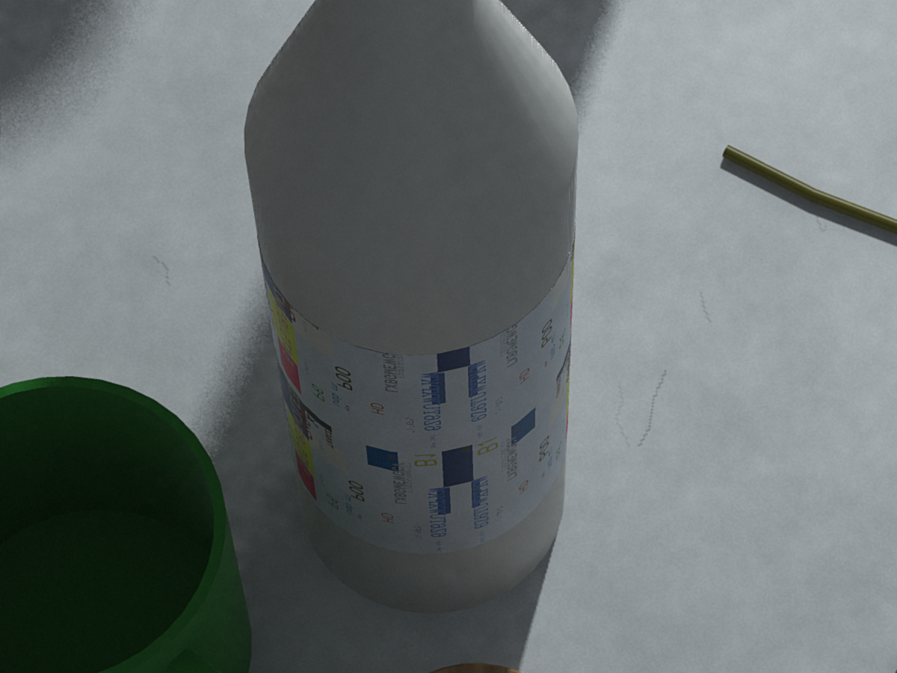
- What's the range from the camera to point (x=380, y=264), in mm?
- The depth is 599 millimetres.
- Depth of point (x=154, y=192) from the viewer, in mm?
- It's roughly 832 millimetres from the lens.
- Compute the depth of point (x=686, y=407) in camera coordinates. Report lengths in mm.
- 792 millimetres, roughly.
- How far into the scene is point (x=682, y=259), counting from the camera, in mm?
- It's about 817 millimetres away.
- Could you tell me how far apart point (x=526, y=495) and point (x=380, y=264) really are, in mm?
- About 140 millimetres apart.
